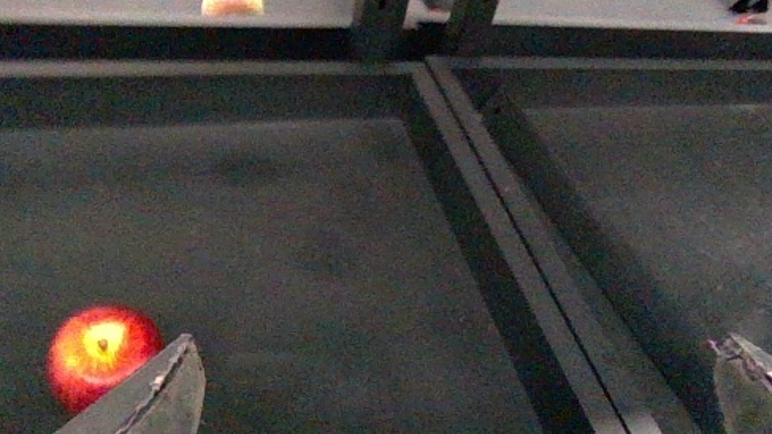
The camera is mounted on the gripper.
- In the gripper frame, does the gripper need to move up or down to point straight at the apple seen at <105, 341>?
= down
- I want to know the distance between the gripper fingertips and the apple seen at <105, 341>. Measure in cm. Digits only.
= 40.9
